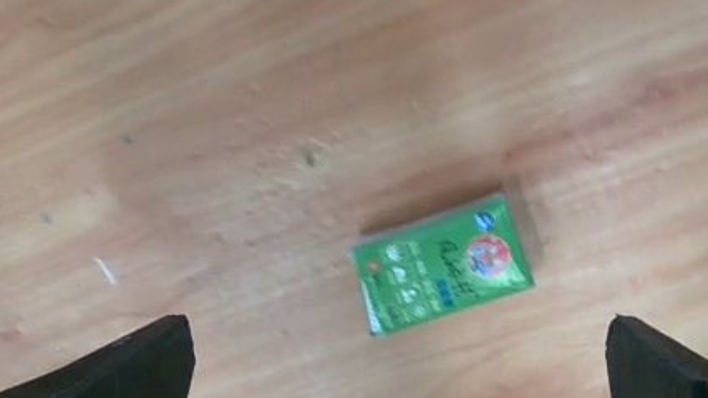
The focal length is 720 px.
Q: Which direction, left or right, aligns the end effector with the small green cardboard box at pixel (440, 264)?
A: Right.
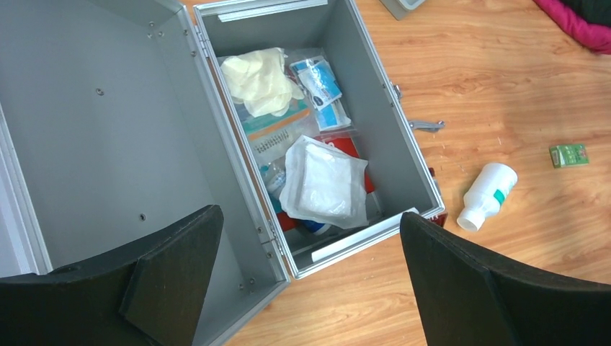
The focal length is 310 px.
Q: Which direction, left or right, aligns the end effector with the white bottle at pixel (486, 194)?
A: Right.
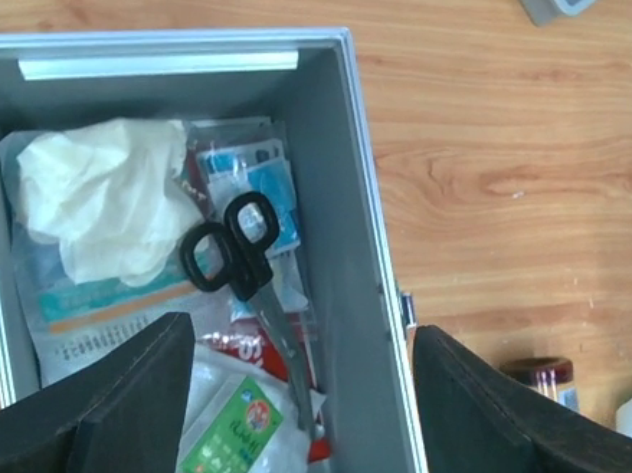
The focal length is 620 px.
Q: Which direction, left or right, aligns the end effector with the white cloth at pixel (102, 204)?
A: Left.
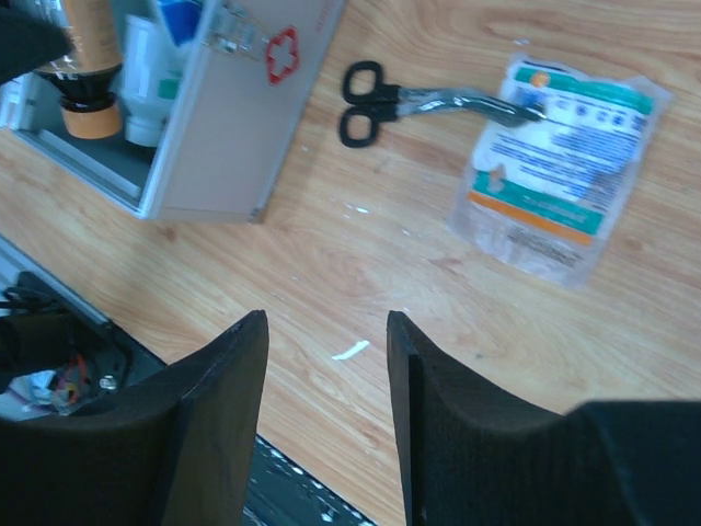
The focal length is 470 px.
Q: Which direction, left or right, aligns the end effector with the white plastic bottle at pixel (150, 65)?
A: Left.
